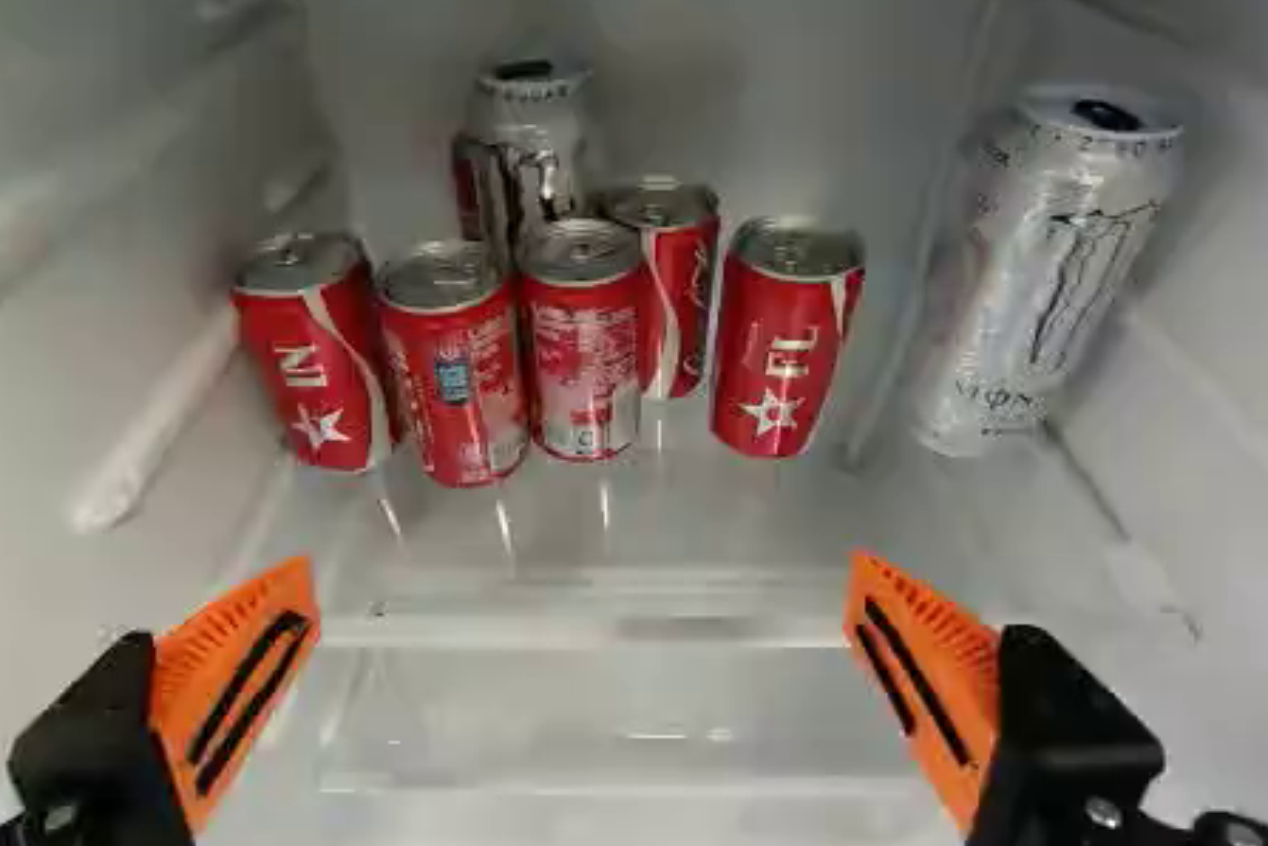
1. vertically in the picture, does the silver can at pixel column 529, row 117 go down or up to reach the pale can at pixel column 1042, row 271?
Down.
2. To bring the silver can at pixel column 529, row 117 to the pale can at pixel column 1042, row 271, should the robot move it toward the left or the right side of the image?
Right.
